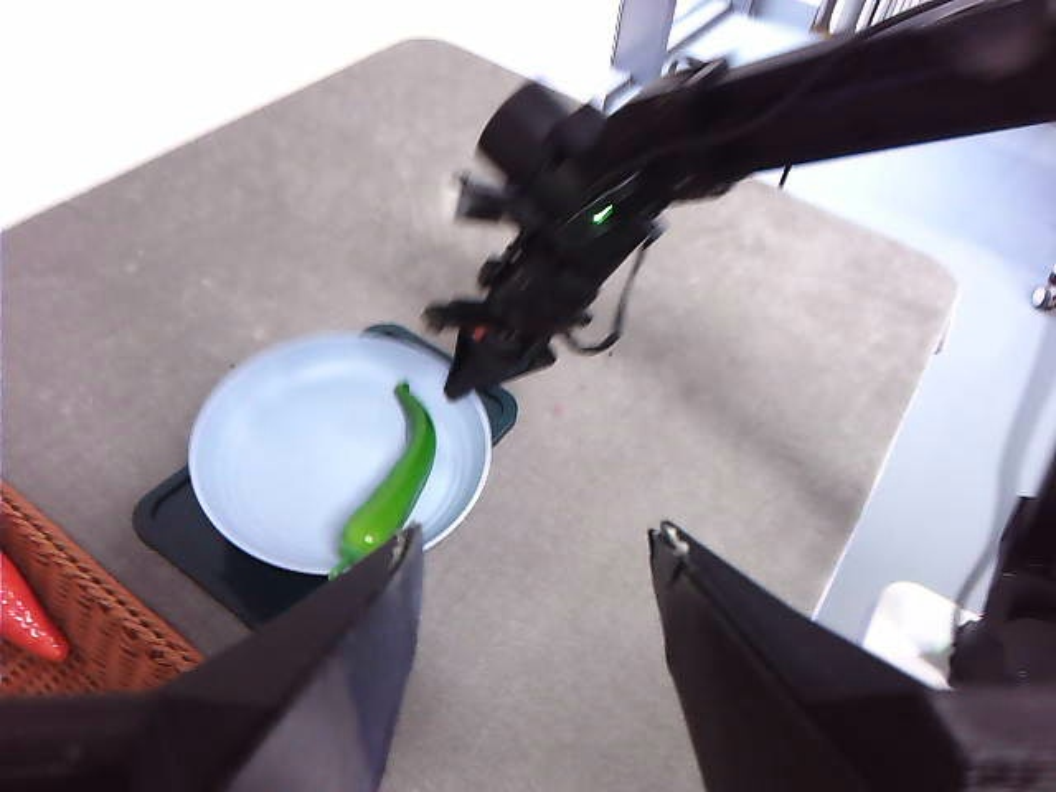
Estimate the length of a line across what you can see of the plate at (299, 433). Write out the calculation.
Physical size: about 21.1 cm
Edges: (194, 485), (485, 412)
Size in the image = sqrt((485 - 194)^2 + (485 - 412)^2) = 300 px
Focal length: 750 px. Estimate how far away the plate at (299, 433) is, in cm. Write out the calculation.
Distance = focal length * physical size / size in the image = 750 * 21.1 / 300 = 52.8 cm
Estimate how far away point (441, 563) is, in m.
0.536
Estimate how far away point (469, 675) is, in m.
0.489
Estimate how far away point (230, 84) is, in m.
0.844
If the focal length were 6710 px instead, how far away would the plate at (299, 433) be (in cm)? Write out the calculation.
Distance = focal length * physical size / size in the image = 6710 * 21.1 / 300 = 471.9 cm
